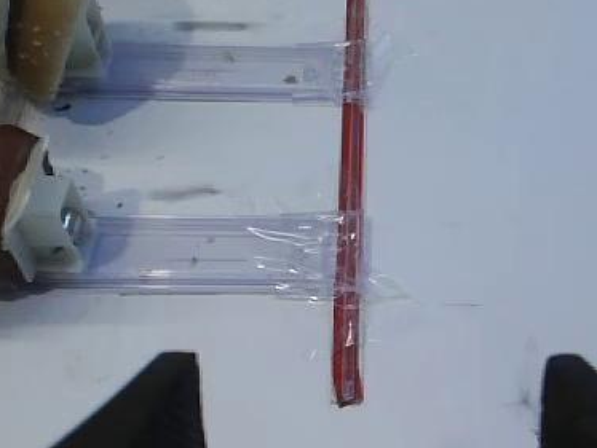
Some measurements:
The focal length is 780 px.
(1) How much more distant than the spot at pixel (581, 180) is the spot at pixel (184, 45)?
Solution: 64 millimetres
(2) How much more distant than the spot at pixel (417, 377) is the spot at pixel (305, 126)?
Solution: 70 millimetres
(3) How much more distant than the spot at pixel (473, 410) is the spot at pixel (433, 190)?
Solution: 52 millimetres
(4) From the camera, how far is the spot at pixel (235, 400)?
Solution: 282 millimetres
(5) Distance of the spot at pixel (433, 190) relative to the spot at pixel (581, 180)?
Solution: 64 millimetres
